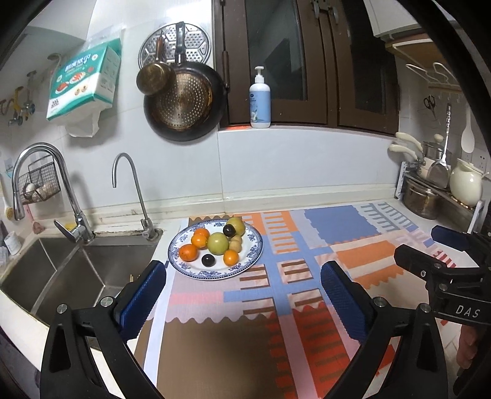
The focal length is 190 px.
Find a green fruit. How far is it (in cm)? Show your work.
Pixel: (218, 242)
Endpoints: (209, 250), (226, 236)
Apparent span = sqrt((226 - 209)^2 + (250 - 236)^2) = 22 px
Physical span: about 4.8 cm
Depth = focal length * physical span / apparent span = 190 * 4.8 / 22 = 41.5 cm
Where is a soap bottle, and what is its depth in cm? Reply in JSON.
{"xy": [260, 101], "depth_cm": 45.4}
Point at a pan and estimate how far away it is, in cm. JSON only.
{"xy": [184, 104], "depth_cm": 39.7}
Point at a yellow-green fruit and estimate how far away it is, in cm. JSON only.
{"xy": [237, 224], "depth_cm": 43.9}
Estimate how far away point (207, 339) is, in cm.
22.7
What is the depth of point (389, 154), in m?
0.546
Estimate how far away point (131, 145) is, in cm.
46.3
